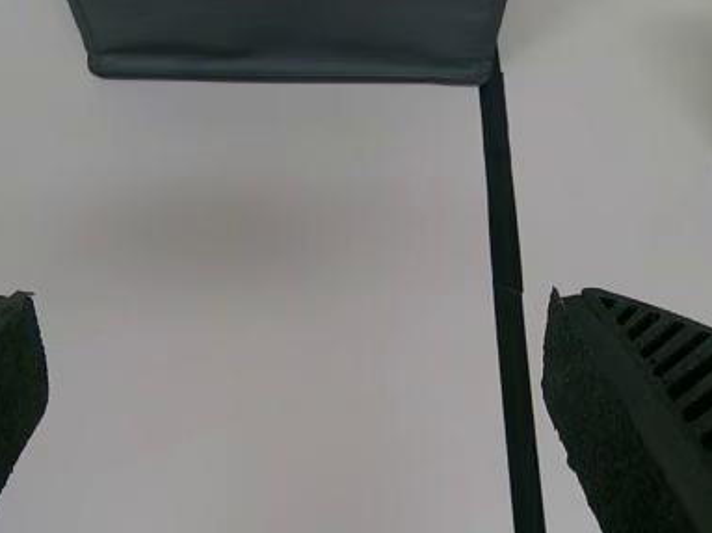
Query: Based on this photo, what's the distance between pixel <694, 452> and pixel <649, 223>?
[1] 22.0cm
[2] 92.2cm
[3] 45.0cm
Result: 3
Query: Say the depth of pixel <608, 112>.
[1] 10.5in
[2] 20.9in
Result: 2
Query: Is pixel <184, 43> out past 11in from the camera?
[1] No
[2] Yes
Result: 2
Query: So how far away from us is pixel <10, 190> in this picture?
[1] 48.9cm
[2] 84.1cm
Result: 1
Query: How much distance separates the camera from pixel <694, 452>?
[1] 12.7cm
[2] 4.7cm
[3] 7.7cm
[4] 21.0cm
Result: 3
